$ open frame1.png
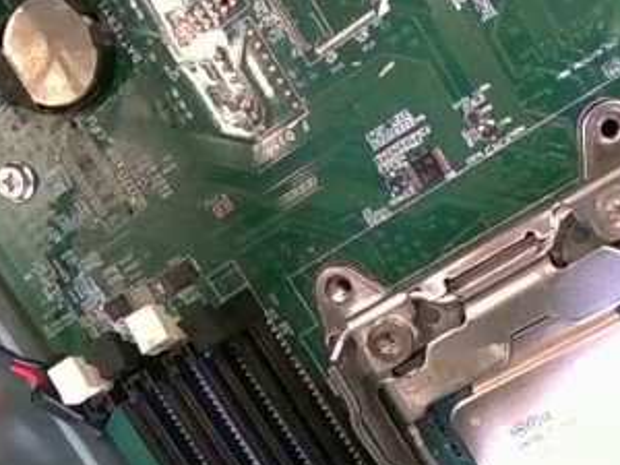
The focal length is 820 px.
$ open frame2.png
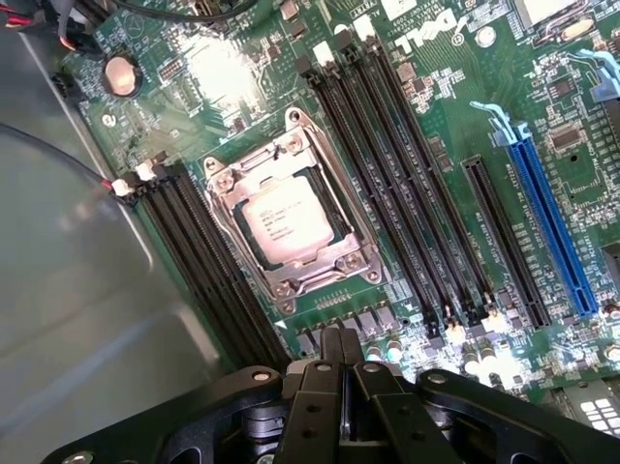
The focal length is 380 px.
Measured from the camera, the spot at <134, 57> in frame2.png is 21.2 cm away.
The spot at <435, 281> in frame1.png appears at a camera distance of 14.7 cm.
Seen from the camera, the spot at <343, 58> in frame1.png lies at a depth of 15.1 cm.
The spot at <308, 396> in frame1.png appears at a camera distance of 16.1 cm.
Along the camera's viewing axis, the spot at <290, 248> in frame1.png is 15.9 cm out.
